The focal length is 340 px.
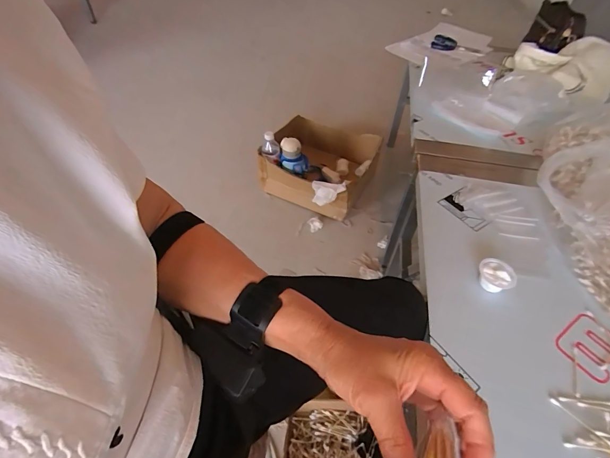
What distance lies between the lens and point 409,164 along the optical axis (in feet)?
4.536

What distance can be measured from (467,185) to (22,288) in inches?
28.24

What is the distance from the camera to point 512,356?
0.462 meters

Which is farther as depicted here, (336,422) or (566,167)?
(336,422)

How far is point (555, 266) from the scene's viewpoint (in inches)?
22.31

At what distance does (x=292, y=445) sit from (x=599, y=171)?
0.815 meters

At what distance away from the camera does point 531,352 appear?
1.537ft

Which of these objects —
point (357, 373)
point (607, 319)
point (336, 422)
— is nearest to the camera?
point (357, 373)

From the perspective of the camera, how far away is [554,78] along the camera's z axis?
2.882 ft

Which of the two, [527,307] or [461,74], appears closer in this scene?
[527,307]

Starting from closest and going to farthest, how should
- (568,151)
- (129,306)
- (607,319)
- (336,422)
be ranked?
(129,306) → (607,319) → (568,151) → (336,422)

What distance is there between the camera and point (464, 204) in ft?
2.141

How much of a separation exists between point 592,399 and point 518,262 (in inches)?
8.36

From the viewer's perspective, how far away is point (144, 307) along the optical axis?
0.211m

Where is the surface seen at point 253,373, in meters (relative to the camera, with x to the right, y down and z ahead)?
(-0.042, 0.117, 0.277)

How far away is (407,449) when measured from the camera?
0.725ft

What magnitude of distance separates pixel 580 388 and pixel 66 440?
0.553m

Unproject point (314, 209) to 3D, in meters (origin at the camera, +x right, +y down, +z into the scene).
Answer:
(0.033, -0.071, 1.243)

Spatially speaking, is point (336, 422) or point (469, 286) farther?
point (336, 422)

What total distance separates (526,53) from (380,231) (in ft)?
2.178

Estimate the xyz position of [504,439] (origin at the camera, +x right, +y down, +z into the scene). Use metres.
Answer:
(0.229, 0.242, 0.394)

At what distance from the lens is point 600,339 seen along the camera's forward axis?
482mm

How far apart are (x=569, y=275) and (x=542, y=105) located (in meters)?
0.508
